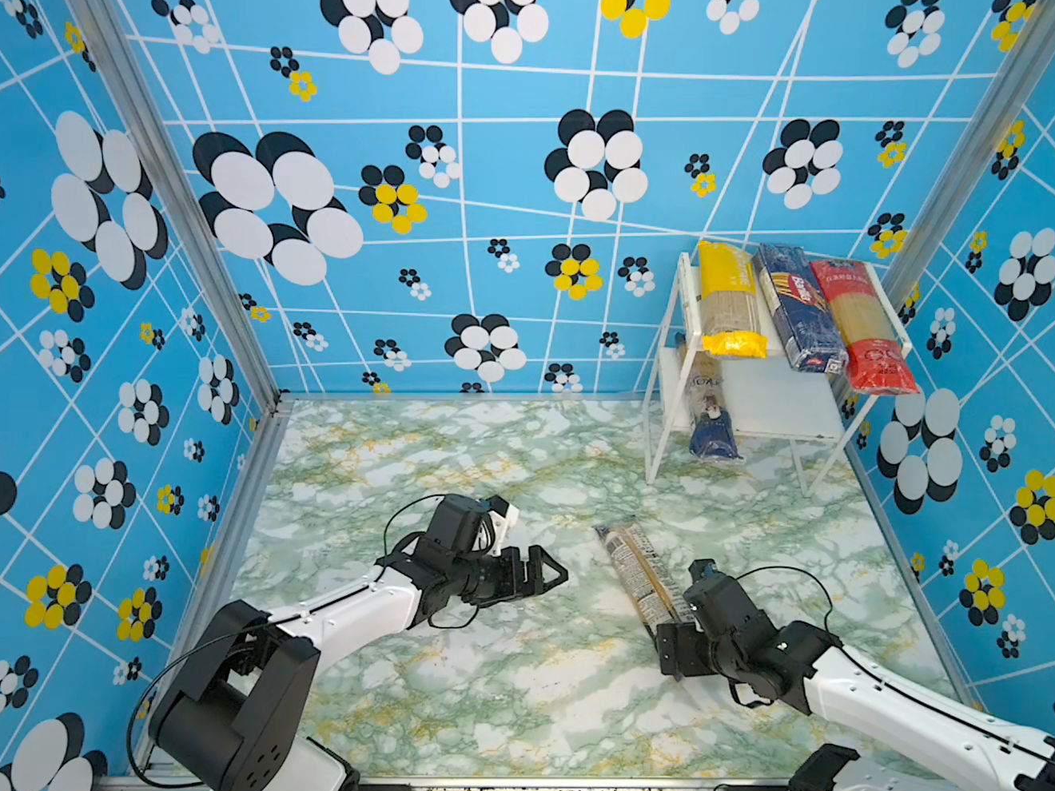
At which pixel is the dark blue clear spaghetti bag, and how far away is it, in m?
(714, 433), 0.900 m
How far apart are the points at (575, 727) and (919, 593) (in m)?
0.643
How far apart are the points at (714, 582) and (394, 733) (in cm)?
48.6
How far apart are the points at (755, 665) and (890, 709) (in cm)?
13.3
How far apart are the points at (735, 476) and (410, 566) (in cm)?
68.0
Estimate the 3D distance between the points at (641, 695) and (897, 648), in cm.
40.1
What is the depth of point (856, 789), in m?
0.612
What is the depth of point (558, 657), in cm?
88.6
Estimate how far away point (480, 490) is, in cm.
107.7
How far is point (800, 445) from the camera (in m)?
1.137
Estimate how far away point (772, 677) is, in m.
0.600
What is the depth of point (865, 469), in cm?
116.4
